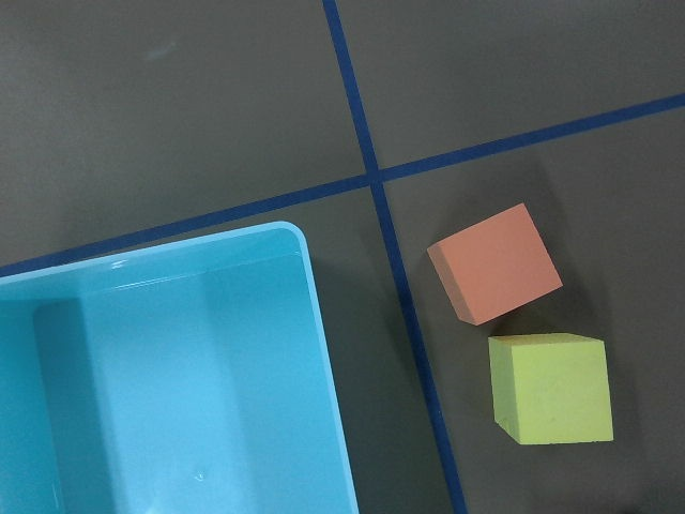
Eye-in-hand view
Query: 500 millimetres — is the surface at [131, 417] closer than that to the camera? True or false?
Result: true
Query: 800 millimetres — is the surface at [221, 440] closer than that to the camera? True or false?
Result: true
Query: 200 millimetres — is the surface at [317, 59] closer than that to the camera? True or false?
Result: false
